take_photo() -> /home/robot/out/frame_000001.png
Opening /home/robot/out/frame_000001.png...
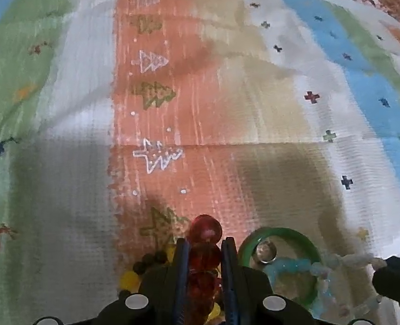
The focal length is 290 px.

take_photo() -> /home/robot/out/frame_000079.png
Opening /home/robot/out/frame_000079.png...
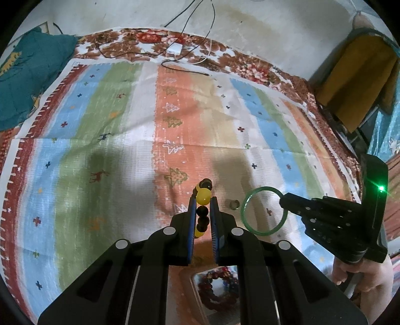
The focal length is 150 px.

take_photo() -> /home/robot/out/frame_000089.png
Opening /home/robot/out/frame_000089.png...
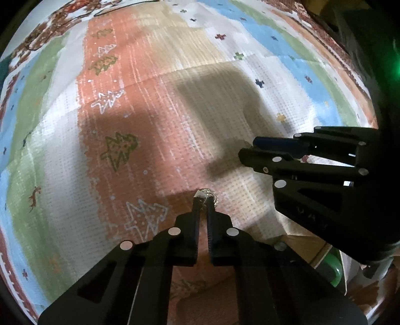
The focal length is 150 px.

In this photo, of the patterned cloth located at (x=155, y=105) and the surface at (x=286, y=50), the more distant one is the surface at (x=286, y=50).
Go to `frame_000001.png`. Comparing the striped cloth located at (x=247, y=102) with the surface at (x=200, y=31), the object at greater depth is the surface at (x=200, y=31).
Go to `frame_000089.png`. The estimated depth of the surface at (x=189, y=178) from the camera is 135 millimetres.
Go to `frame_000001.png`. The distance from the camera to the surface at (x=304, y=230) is 242 millimetres.
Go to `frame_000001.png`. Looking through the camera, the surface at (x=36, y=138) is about 227 millimetres away.
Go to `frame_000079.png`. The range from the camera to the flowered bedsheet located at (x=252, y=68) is 752 millimetres.
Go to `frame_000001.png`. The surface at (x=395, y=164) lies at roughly 309 millimetres from the camera.
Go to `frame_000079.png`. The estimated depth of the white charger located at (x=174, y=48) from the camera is 586 millimetres.
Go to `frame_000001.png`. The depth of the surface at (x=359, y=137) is 316 millimetres.
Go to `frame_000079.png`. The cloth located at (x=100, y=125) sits 272 millimetres from the camera.
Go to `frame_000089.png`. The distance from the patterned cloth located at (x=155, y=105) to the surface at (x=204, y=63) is 93 millimetres.
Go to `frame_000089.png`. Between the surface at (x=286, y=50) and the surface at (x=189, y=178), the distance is 330 millimetres.
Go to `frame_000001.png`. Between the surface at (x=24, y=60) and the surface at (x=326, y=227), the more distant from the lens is the surface at (x=24, y=60).
